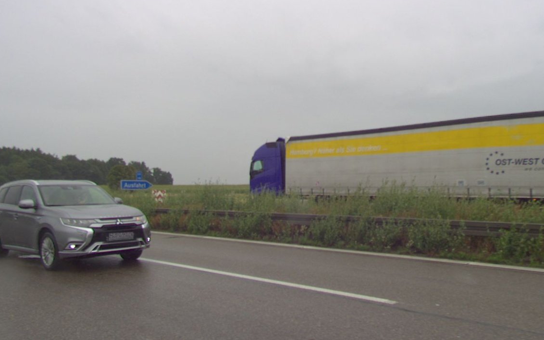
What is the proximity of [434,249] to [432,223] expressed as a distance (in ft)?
1.87

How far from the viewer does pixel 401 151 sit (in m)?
19.8

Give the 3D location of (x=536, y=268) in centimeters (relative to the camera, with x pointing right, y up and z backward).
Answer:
(472, -170, -832)

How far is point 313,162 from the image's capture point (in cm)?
2290

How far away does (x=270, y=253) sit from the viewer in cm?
1063

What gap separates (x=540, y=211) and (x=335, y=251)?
434 centimetres

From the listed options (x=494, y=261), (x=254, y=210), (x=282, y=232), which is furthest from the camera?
(x=254, y=210)

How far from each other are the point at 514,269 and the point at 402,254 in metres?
2.35

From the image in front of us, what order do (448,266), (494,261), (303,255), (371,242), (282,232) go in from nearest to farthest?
(494,261) < (448,266) < (303,255) < (371,242) < (282,232)

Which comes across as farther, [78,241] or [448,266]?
[78,241]

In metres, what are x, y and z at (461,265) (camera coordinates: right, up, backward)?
(3.70, -1.82, -9.18)

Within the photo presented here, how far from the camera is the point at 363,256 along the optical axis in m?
11.0

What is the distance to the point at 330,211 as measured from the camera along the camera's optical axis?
39.6 ft

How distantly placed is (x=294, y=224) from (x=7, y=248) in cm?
679

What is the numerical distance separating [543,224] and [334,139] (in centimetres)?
1365

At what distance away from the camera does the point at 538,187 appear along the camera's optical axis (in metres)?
16.0

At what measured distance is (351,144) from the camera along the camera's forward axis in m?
21.4

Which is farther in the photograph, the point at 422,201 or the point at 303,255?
the point at 422,201

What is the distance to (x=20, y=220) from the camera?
1032 centimetres

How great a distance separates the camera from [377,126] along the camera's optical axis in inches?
793

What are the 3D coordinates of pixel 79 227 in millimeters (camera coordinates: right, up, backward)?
(-4266, -1247, -10843)

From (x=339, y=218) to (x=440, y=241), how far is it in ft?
8.99
